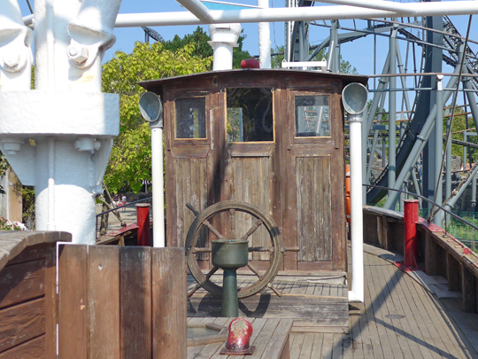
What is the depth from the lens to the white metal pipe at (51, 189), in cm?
220.5
